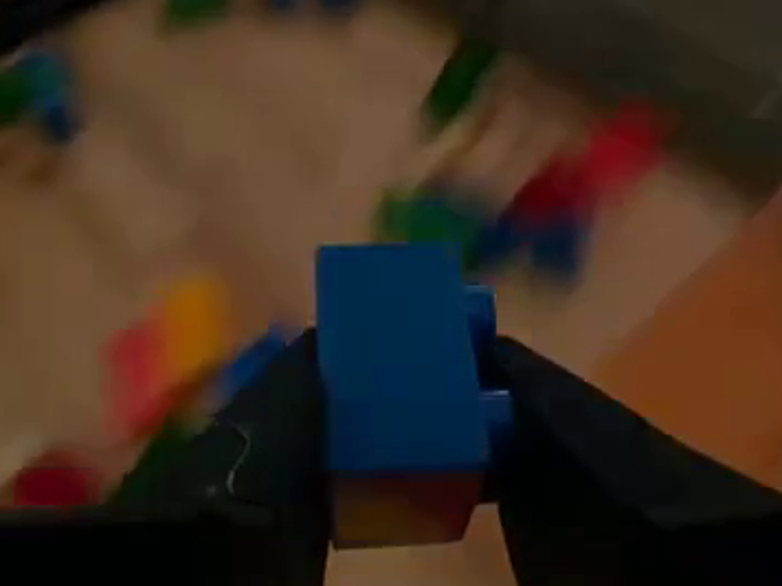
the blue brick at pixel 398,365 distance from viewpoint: 8.7 cm
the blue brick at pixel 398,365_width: 1.9 cm
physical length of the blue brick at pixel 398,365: 4.0 cm
